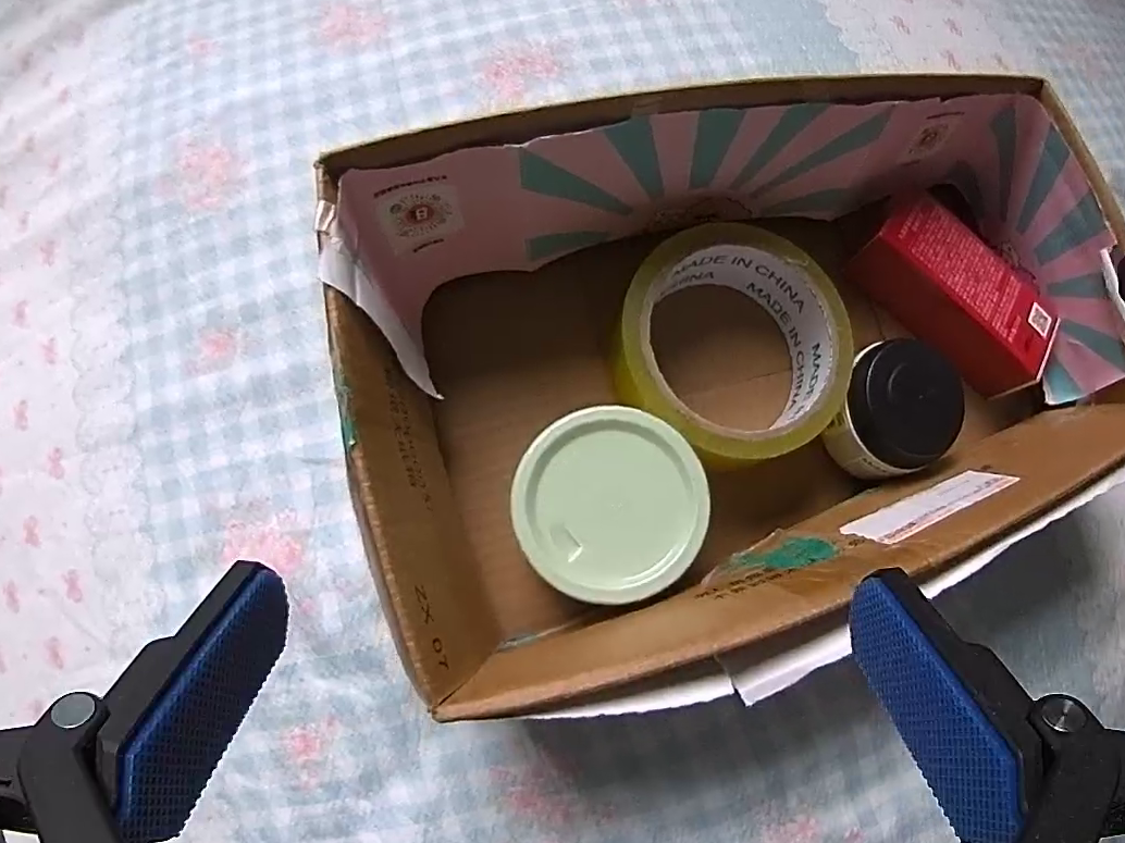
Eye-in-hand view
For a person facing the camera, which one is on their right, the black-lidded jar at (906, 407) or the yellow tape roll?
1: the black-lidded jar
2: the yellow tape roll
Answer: 2
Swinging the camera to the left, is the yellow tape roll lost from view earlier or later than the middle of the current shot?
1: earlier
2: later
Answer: 1
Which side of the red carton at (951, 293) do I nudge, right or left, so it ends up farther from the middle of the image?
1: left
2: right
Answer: 1
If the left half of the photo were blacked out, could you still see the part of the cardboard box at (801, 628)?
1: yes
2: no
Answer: 1
